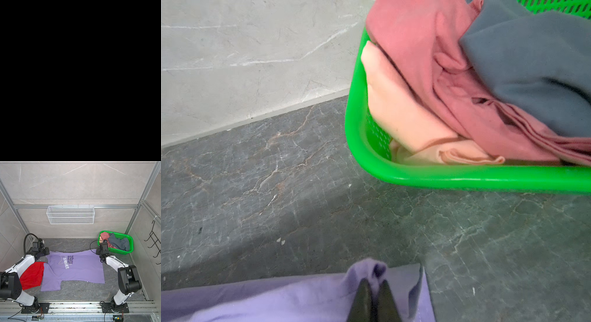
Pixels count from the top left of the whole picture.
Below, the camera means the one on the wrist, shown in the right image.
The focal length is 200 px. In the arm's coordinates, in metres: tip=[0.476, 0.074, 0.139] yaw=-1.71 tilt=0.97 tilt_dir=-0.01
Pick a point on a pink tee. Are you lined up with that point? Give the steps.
Pink tee: pixel (426, 60)
Spot straight below the gripper: (395, 287)
Error right in the picture ≈ 0.045 m
Error up in the picture ≈ 0.151 m
Picture right, in the arm's axes = (cos(yaw), sin(yaw)) = (cos(-1.71), sin(-1.71)) = (-0.139, -0.990)
Picture up, in the arm's axes = (-sin(yaw), cos(yaw)) = (0.990, -0.139)
Move = error right × picture right + error up × picture up = 0.045 × (-0.139, -0.990) + 0.151 × (0.990, -0.139) = (0.143, -0.066) m
Goal = tip + move = (0.476, 0.074) + (0.143, -0.066) = (0.619, 0.008) m
Length of the move = √(0.143² + (-0.066)²) = 0.157 m
Lined up (within 0.02 m)? 0.157 ≥ 0.02, so no
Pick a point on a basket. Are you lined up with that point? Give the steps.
Basket: pixel (501, 177)
Spot straight below the gripper: (395, 287)
Error right in the picture ≈ 0.084 m
Error up in the picture ≈ 0.060 m
Picture right, in the arm's axes = (cos(yaw), sin(yaw)) = (cos(-1.71), sin(-1.71)) = (-0.139, -0.990)
Picture up, in the arm's axes = (-sin(yaw), cos(yaw)) = (0.990, -0.139)
Move = error right × picture right + error up × picture up = 0.084 × (-0.139, -0.990) + 0.060 × (0.990, -0.139) = (0.048, -0.091) m
Goal = tip + move = (0.476, 0.074) + (0.048, -0.091) = (0.524, -0.017) m
Length of the move = √(0.048² + (-0.091)²) = 0.103 m
Lined up (within 0.02 m)? 0.103 ≥ 0.02, so no
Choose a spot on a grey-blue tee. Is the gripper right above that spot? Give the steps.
Grey-blue tee: pixel (562, 60)
Spot straight below the gripper: (395, 287)
Error right in the picture ≈ 0.147 m
Error up in the picture ≈ 0.143 m
Picture right, in the arm's axes = (cos(yaw), sin(yaw)) = (cos(-1.71), sin(-1.71)) = (-0.139, -0.990)
Picture up, in the arm's axes = (-sin(yaw), cos(yaw)) = (0.990, -0.139)
Move = error right × picture right + error up × picture up = 0.147 × (-0.139, -0.990) + 0.143 × (0.990, -0.139) = (0.121, -0.165) m
Goal = tip + move = (0.476, 0.074) + (0.121, -0.165) = (0.597, -0.091) m
Length of the move = √(0.121² + (-0.165)²) = 0.205 m
Lined up (within 0.02 m)? 0.205 ≥ 0.02, so no
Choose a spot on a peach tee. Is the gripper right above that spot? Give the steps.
Peach tee: pixel (395, 105)
Spot straight below the gripper: (395, 287)
Error right in the picture ≈ 0.016 m
Error up in the picture ≈ 0.139 m
Picture right, in the arm's axes = (cos(yaw), sin(yaw)) = (cos(-1.71), sin(-1.71)) = (-0.139, -0.990)
Picture up, in the arm's axes = (-sin(yaw), cos(yaw)) = (0.990, -0.139)
Move = error right × picture right + error up × picture up = 0.016 × (-0.139, -0.990) + 0.139 × (0.990, -0.139) = (0.135, -0.035) m
Goal = tip + move = (0.476, 0.074) + (0.135, -0.035) = (0.611, 0.039) m
Length of the move = √(0.135² + (-0.035)²) = 0.139 m
Lined up (within 0.02 m)? 0.139 ≥ 0.02, so no
